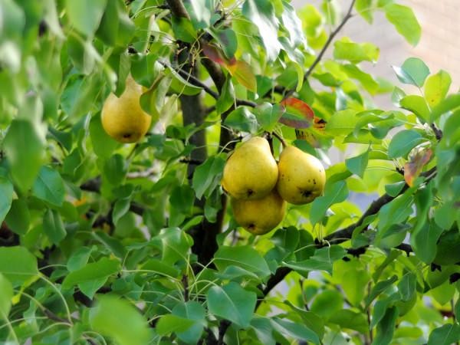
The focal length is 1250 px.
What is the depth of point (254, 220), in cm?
158.8
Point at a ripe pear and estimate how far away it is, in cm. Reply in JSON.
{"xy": [126, 114], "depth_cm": 161.7}
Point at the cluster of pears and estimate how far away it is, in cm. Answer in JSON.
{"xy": [269, 183], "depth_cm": 153.6}
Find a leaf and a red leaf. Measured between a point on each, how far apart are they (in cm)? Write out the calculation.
Leaf: at (320, 260), depth ≈ 147.7 cm
Red leaf: at (416, 165), depth ≈ 140.8 cm
Gap across the image ≈ 15.2 cm
Depth gap = 147.7 - 140.8 = 6.9 cm
Total distance = √(gap across the image² + depth gap²) = √(15.2² + 6.9²) = 16.7 cm
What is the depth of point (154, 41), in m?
1.582
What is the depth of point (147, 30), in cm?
154.7
